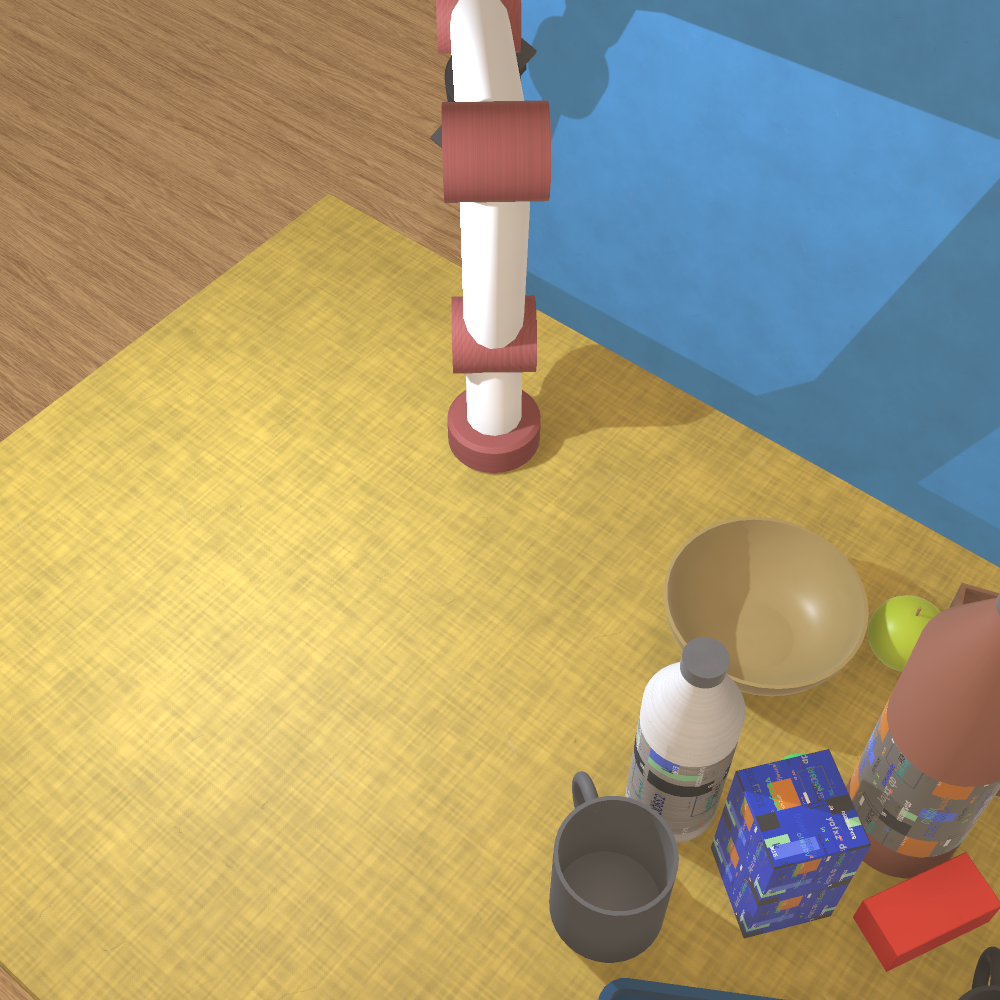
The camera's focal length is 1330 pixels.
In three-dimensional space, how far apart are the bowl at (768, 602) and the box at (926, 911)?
11.1 inches.
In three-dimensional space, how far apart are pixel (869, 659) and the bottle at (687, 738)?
11.0 inches.
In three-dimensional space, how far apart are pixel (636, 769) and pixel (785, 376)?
27.4 inches.
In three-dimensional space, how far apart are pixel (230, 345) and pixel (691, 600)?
20.3 inches.
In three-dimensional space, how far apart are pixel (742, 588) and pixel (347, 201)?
56.8 inches.
